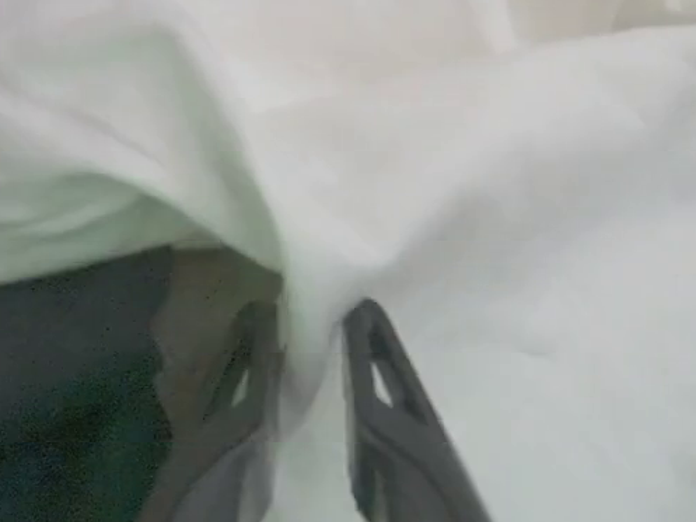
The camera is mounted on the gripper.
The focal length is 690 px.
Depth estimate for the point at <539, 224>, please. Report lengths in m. Estimated at 0.149 meters.
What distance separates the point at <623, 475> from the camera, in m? 0.150 meters.
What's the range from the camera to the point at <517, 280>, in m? 0.151 meters or so.
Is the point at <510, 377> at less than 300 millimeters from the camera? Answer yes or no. yes
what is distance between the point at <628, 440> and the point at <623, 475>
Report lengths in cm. About 0.8 centimeters apart.
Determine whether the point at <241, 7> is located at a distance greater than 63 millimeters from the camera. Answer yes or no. yes
